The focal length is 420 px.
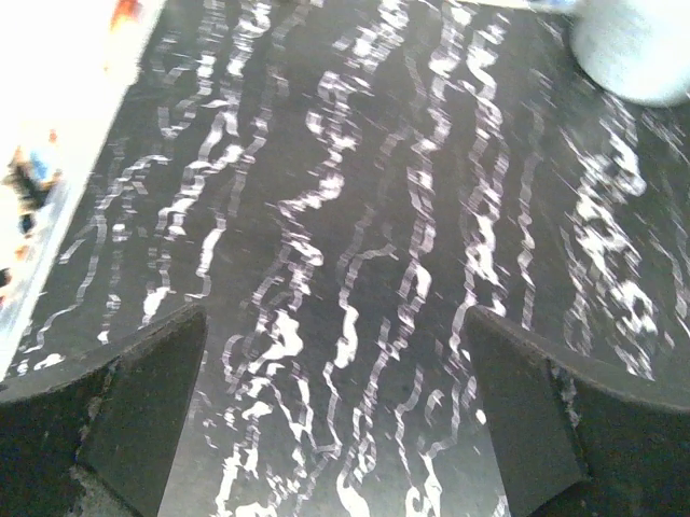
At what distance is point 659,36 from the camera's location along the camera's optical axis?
0.366 metres

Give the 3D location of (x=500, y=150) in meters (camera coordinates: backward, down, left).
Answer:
(-0.417, -0.111, -0.163)

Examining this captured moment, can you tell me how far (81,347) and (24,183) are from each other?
0.192 metres

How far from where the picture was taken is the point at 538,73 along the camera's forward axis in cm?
44.4

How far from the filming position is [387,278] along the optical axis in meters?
0.381

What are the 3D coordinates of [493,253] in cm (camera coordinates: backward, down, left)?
(-38.4, -0.8, -14.2)

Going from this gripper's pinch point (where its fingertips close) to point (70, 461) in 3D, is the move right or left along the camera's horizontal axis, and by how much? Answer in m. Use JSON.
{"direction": "left", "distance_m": 0.048}

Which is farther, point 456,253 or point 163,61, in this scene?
point 163,61

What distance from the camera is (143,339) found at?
0.106 meters

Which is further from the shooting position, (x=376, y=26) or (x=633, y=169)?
(x=376, y=26)

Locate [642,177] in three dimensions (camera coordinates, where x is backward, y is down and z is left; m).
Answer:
(-0.403, -0.082, -0.294)

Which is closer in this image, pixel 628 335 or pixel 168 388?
pixel 168 388

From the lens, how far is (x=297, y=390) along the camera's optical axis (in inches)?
13.91

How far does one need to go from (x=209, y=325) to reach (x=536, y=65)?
1.405ft

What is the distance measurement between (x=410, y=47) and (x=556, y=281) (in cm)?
29.1

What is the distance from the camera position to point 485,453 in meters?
0.333

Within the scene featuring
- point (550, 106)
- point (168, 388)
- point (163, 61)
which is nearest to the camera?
point (168, 388)

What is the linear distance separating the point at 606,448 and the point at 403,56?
0.464 m

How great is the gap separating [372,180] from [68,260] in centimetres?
30.0

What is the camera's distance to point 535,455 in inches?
3.81

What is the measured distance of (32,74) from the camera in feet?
1.358

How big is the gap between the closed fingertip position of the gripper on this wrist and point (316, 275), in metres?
0.235

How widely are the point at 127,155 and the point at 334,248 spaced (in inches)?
9.33

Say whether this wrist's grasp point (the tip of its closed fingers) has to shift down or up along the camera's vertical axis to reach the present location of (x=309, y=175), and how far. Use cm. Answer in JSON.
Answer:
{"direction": "up", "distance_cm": 10.4}

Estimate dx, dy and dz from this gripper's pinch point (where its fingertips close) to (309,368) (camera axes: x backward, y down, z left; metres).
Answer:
(-0.209, 0.072, 0.022)

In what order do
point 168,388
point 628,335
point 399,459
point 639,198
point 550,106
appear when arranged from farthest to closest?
point 550,106 > point 639,198 > point 628,335 > point 399,459 > point 168,388

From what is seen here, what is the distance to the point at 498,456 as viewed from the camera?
0.394 ft
